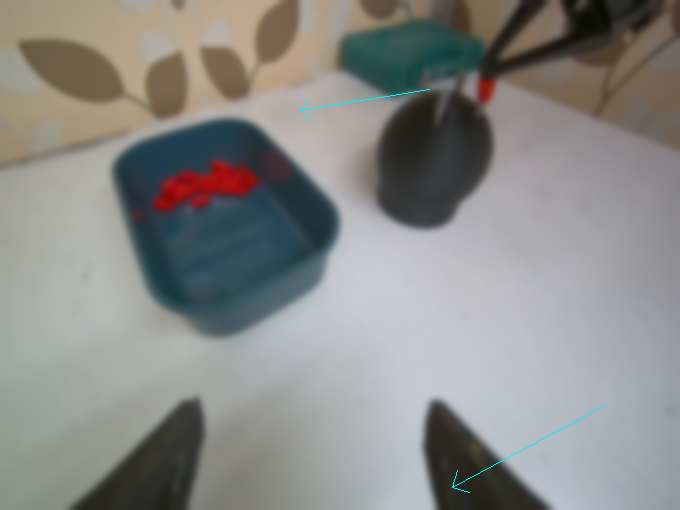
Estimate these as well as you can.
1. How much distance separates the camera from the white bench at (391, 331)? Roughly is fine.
Its depth is about 0.26 m.
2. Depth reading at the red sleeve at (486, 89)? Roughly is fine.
Roughly 0.28 m from the viewpoint.
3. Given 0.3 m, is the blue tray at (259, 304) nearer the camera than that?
Yep.
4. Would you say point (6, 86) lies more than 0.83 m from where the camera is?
Nope.
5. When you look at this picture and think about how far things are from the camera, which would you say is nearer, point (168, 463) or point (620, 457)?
Closer: point (168, 463)
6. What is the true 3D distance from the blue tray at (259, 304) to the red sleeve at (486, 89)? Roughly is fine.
Around 0.28 m.
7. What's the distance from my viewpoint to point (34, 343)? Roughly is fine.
0.22 m.
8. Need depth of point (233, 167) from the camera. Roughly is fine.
The depth is 0.37 m.
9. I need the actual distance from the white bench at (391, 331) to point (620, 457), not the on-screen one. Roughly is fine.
~0.17 m
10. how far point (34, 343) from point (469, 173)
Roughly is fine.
I'd say 0.43 m.
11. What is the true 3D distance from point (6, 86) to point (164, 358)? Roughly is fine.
That's roughly 0.44 m.
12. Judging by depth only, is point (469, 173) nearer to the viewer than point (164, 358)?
Nope.
